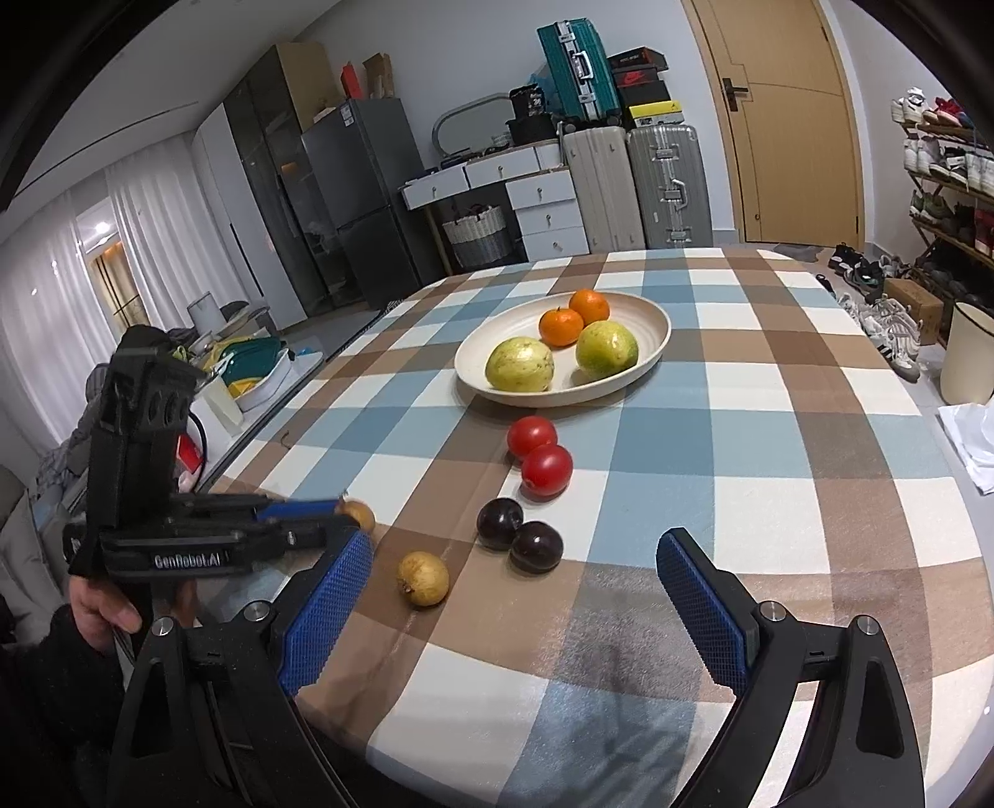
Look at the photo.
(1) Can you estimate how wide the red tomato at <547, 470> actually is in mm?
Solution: Roughly 29 mm.
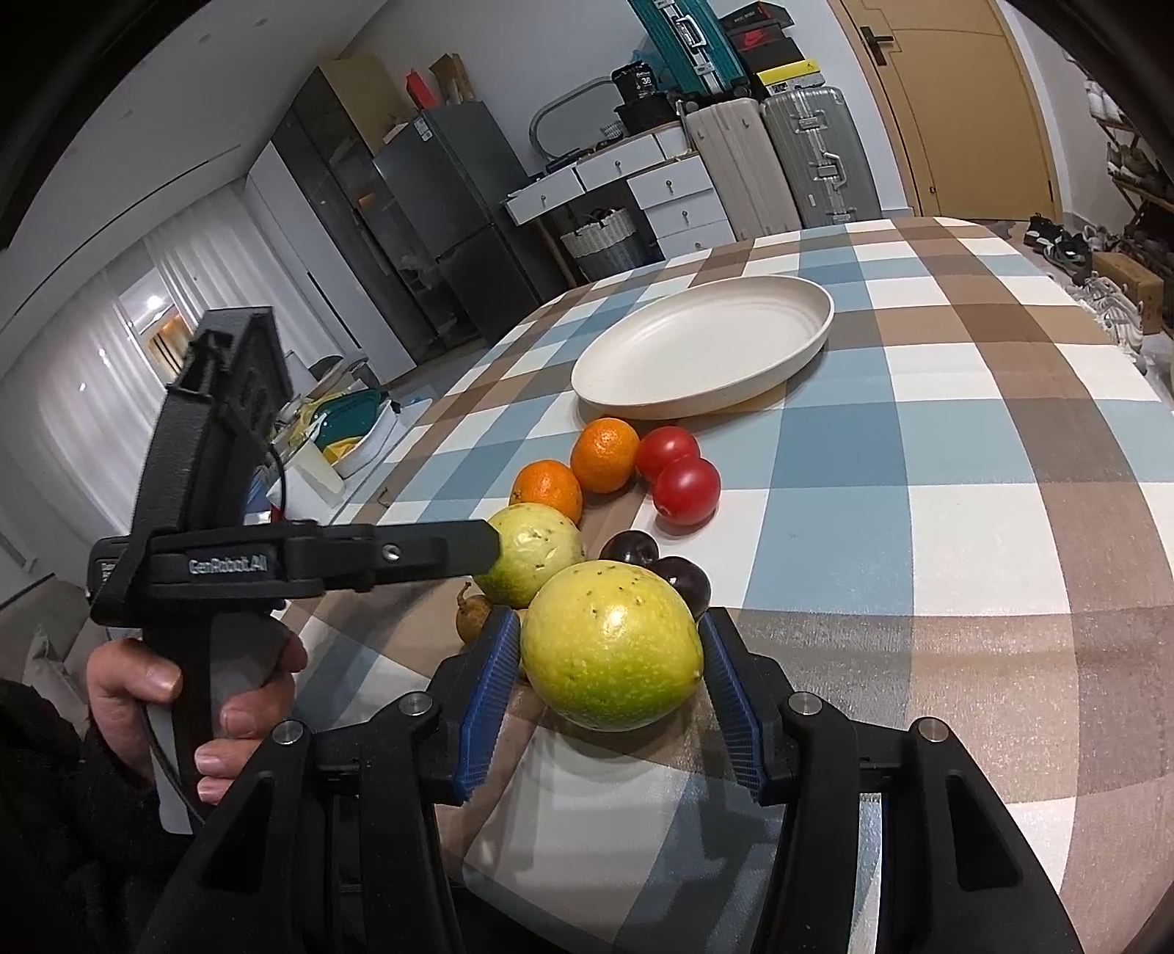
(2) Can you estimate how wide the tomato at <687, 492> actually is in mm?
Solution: Roughly 29 mm.
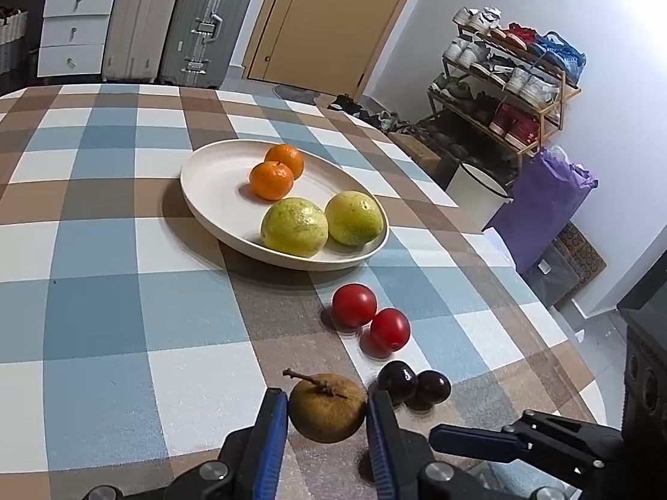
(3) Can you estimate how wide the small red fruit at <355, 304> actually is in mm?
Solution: Roughly 32 mm.
